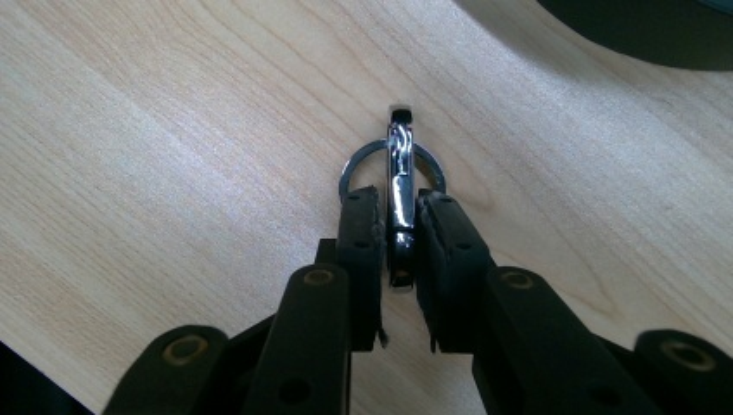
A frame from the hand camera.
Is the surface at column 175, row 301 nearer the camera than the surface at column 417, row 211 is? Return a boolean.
False

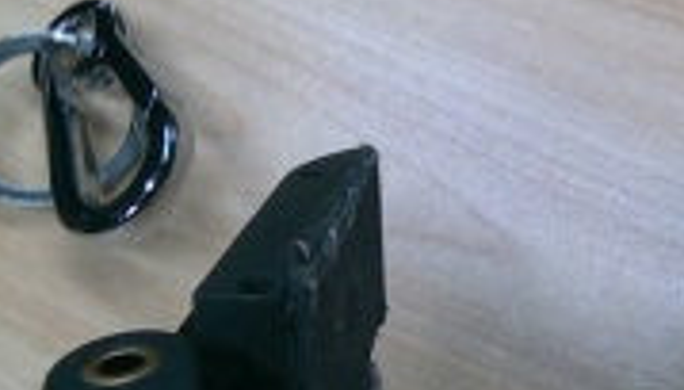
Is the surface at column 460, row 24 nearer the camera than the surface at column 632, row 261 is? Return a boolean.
False

